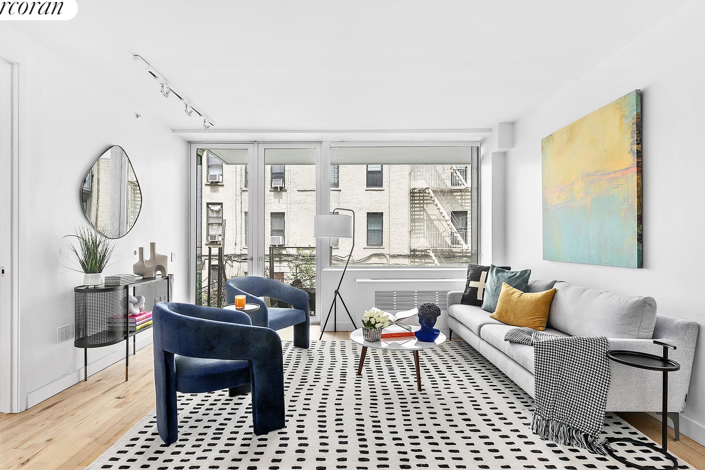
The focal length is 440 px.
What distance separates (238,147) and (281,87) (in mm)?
2131

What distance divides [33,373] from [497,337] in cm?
338

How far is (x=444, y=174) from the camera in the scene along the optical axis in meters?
5.83

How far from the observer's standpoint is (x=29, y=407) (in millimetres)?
2918

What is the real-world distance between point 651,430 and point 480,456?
1167 mm

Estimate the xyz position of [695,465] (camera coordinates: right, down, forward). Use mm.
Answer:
(1741, 1171, 2225)

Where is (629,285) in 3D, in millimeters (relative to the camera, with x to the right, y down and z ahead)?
(1938, 356, 3086)

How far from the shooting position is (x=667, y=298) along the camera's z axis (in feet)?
8.98

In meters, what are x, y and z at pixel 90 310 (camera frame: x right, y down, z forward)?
(-2.05, 0.59, 3.37)

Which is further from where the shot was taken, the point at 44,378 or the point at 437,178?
the point at 437,178

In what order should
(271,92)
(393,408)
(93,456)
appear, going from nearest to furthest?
(93,456), (393,408), (271,92)

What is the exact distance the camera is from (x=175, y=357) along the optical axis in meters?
2.74

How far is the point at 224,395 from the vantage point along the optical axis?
3152 mm

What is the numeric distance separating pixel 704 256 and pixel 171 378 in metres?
3.04

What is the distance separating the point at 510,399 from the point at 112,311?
3.17m

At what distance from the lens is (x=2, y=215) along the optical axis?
9.29 ft

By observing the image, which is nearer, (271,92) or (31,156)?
(31,156)

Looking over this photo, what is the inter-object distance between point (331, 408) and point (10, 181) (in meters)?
2.60

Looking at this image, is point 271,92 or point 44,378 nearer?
point 44,378

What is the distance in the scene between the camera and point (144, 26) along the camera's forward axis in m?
2.78

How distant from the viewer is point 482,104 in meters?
4.39

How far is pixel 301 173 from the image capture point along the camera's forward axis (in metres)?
5.82

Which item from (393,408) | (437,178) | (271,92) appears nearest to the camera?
(393,408)
